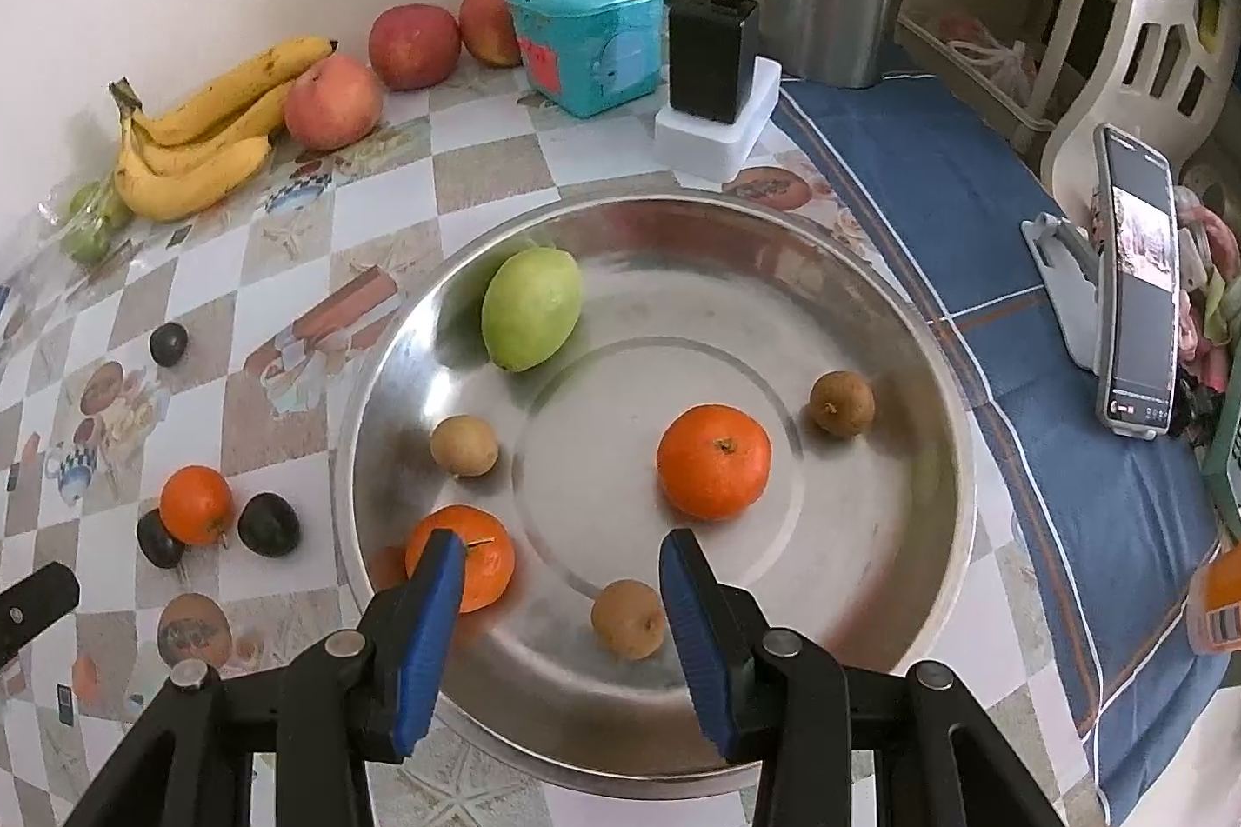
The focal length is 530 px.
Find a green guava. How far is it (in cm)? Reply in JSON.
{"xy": [533, 296], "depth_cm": 20.1}
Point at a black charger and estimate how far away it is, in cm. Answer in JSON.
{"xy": [712, 26], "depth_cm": 19.5}
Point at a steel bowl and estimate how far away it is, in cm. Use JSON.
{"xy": [712, 296], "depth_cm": 22.8}
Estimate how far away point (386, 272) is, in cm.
26.2
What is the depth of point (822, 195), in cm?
25.2
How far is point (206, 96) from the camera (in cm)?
30.4
